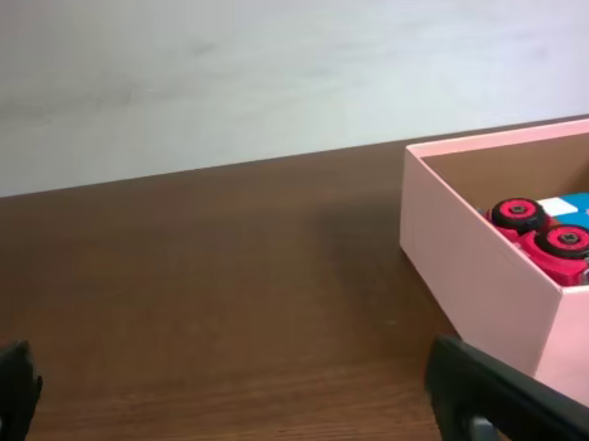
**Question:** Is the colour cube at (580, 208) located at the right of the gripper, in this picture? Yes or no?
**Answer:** yes

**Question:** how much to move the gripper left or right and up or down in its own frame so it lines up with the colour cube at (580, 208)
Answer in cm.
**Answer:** Go 27.3 cm right and 6.4 cm down.

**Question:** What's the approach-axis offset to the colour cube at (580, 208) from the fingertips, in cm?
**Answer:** 22.0 cm ahead.

